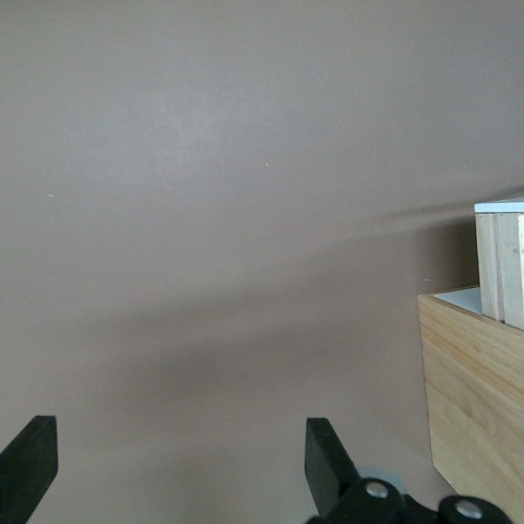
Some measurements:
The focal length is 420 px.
The forward distance from the fingertips along the tool axis to the box near <479, 382> is 299 mm.
To center on the box near <479, 382>, the arm must translate right.
